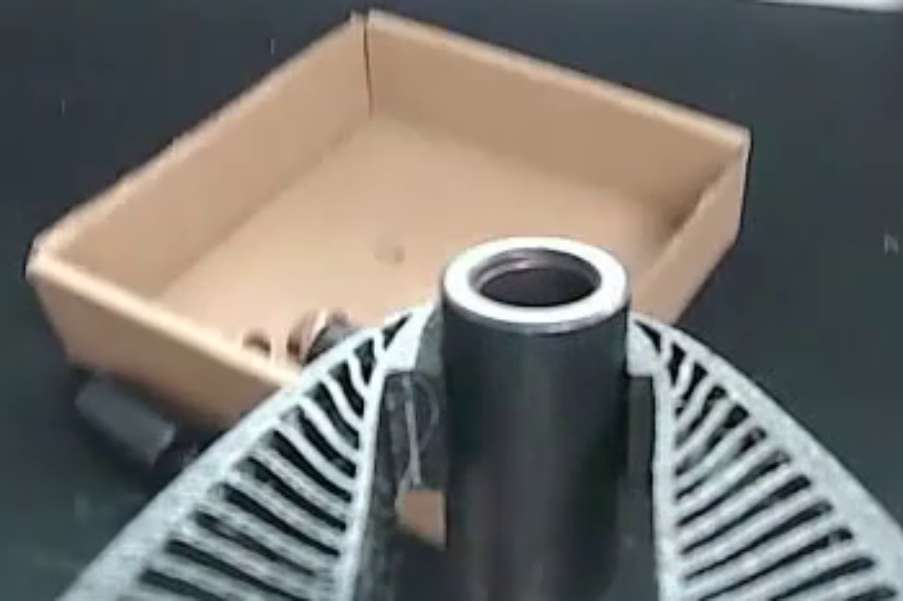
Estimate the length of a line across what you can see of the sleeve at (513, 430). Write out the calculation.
Actual size ≈ 1.9 cm
Opposite edges: (447, 430), (625, 430)
Size in pixels = 625 − 447 = 178 px
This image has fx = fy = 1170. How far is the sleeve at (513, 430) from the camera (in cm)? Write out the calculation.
Distance from the camera = focal length × actual size ÷ size in pixels = 1170 × 1.9 ÷ 178 = 12.5 cm
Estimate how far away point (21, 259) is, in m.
0.42
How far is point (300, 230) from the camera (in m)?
0.42
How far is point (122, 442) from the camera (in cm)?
33.8
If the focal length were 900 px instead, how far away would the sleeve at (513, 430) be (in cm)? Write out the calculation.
Distance from the camera = focal length × actual size ÷ size in pixels = 900 × 1.9 ÷ 178 = 9.6 cm
